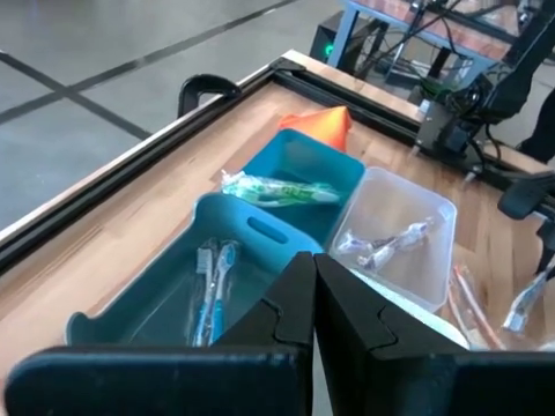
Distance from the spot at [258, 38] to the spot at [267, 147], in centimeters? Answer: 286.4 centimeters
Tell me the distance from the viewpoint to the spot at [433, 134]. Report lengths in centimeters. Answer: 69.4 centimeters
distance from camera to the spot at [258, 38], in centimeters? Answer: 304.3 centimeters
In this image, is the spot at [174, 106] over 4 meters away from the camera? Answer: nope
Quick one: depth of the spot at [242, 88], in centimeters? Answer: 67.3 centimeters
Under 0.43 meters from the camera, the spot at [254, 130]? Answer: nope
